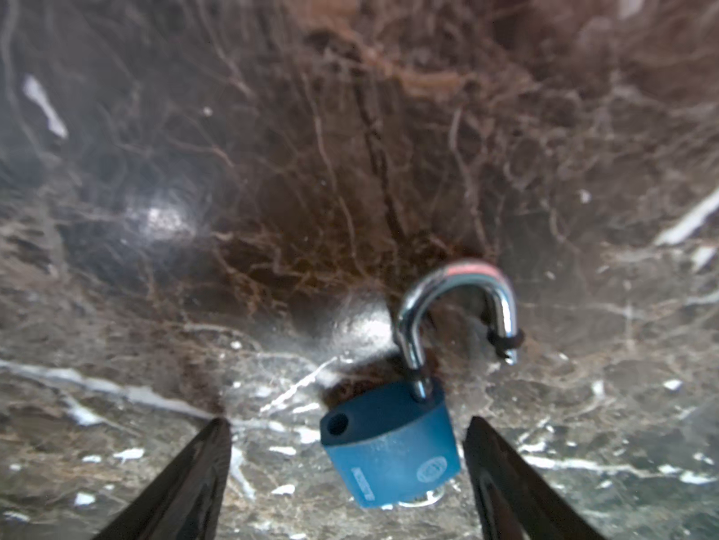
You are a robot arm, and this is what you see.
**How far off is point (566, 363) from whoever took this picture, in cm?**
10.2 cm

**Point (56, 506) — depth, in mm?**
104 mm

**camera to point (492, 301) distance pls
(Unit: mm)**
81 mm

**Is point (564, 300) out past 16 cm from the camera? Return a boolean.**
False

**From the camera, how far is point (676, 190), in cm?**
7.7 cm

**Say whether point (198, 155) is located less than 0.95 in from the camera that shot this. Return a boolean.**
False

